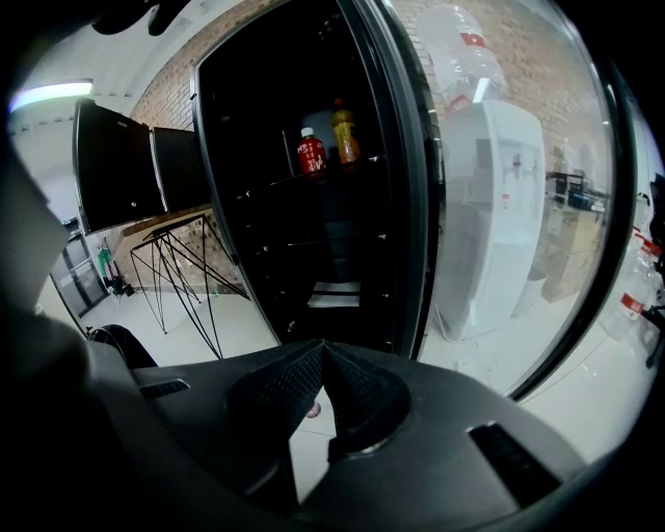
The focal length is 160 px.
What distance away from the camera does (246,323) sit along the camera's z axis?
3.302ft

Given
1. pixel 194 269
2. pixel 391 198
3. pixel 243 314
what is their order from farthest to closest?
1. pixel 194 269
2. pixel 243 314
3. pixel 391 198

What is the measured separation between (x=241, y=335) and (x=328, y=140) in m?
1.193

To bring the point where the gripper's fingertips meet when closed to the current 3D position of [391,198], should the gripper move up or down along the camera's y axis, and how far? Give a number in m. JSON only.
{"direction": "up", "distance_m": 0.134}

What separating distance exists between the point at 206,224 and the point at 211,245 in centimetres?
18.9

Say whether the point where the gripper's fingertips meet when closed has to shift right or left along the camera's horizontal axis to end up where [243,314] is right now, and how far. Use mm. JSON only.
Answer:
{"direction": "left", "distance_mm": 673}

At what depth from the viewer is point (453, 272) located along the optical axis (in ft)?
1.701

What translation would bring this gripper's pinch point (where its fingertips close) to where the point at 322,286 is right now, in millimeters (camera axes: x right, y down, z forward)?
(-29, 55, 541)

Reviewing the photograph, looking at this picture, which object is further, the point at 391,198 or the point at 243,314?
the point at 243,314

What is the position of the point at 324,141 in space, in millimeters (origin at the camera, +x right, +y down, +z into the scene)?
(-22, -391, 444)

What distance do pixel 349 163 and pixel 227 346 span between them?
1.221m

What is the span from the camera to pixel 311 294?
2.001ft

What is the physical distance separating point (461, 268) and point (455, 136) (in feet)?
1.461

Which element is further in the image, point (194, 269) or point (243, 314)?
point (194, 269)

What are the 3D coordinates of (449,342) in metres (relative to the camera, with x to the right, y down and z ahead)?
(0.550, 0.382, 0.579)

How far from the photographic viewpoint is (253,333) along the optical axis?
92.7 centimetres

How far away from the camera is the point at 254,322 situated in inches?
39.33

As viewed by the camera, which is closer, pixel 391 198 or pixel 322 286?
pixel 391 198

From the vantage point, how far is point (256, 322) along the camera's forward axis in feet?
3.258

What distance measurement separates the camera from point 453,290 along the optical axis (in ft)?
1.769

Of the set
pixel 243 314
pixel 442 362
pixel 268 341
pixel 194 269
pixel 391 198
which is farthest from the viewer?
pixel 194 269

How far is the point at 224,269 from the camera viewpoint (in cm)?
125.6

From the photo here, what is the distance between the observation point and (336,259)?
0.613m

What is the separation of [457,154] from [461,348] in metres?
0.778

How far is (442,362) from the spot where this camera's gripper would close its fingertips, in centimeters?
75.4

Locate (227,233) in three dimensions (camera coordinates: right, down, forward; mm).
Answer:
(-233, -61, 311)

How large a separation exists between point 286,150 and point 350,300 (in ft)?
1.916
